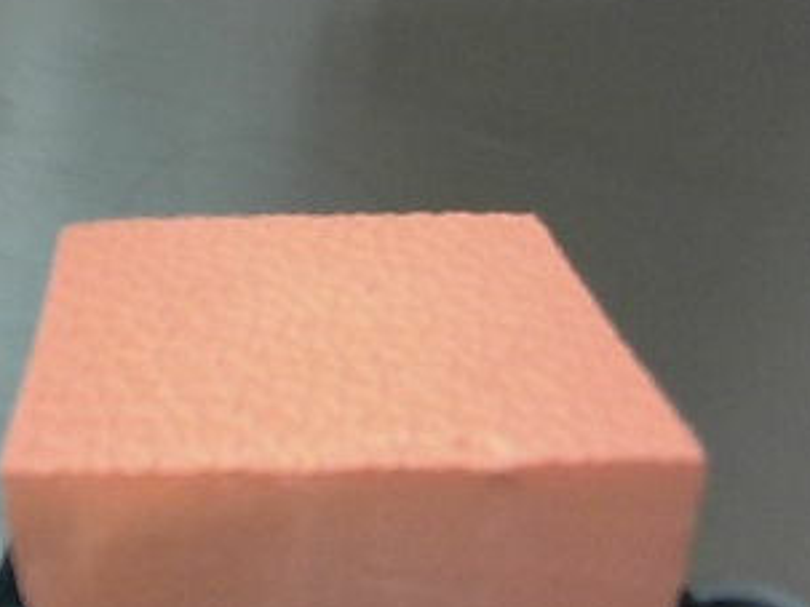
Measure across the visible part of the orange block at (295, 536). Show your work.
Real size ≈ 5.9 cm
Edge pixels: (12, 536), (691, 536)
Size in the image = 691 - 12 = 679 px
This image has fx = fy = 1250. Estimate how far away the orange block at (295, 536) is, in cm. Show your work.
Distance = focal length · real size / size in the image = 1250 · 5.9 / 679 = 10.9 cm
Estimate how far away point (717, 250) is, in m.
0.254
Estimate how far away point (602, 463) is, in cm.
10.6
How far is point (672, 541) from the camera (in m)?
0.109
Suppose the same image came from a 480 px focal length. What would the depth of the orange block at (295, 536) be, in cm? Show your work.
Distance = focal length · real size / size in the image = 480 · 5.9 / 679 = 4.2 cm
